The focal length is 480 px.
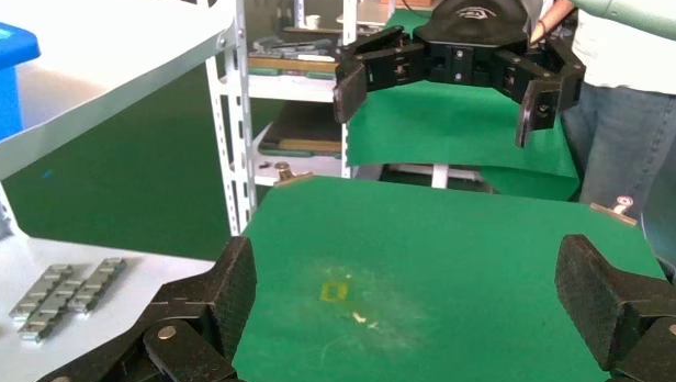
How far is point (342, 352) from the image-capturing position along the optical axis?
498 millimetres

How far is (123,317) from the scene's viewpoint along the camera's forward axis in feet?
2.265

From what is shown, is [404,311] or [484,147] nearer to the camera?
[404,311]

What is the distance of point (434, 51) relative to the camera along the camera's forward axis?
1.011 feet

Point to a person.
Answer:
(651, 59)

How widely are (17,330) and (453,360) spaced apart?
59.1 centimetres

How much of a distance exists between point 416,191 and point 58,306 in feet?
1.820

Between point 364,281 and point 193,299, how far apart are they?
0.481 m

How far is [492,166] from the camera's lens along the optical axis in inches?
52.70

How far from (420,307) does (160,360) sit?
0.483 metres

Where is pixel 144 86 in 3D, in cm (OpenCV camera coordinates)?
(-16.7, -9.0, 43.0)

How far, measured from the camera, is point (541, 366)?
0.480m

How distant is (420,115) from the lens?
1335 millimetres

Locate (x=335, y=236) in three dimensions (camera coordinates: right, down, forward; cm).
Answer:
(-0.3, 6.4, 67.1)

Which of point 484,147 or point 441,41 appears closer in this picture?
point 441,41

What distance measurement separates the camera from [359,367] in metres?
0.481

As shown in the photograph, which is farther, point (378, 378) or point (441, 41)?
point (378, 378)

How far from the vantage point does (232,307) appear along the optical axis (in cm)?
13.4
